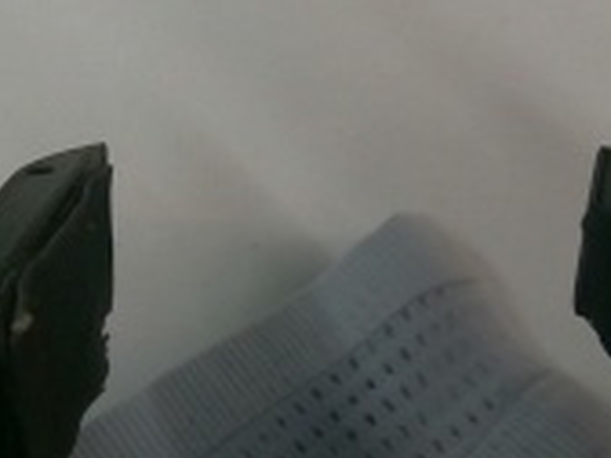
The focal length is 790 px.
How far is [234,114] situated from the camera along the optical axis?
15.6 centimetres

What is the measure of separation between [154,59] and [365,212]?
0.177 feet

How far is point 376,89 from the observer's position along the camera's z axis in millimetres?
159

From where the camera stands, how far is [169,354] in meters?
0.141

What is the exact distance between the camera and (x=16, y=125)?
15.5 centimetres

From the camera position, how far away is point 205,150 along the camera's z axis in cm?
15.4

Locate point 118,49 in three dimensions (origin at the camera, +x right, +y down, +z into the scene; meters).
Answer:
(-0.039, -0.038, 0.161)

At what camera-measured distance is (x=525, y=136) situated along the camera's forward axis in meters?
0.156

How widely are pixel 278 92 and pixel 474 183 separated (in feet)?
0.139

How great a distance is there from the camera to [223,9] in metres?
0.165

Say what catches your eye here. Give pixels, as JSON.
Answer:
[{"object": "cloth", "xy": [372, 448]}]

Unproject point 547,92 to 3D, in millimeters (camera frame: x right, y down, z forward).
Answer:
(48, -27, 159)

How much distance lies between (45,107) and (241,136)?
0.041 meters

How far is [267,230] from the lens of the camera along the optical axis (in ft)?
0.489

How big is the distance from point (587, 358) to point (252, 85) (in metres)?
0.080
